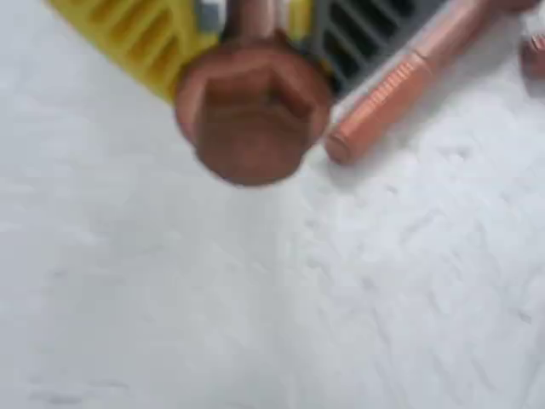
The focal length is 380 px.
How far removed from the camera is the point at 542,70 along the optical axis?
156 mm

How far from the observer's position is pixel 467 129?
0.170m

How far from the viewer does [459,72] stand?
162 millimetres

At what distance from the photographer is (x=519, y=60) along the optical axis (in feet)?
0.519

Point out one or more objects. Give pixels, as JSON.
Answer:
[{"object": "copper bolt", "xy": [252, 116]}]
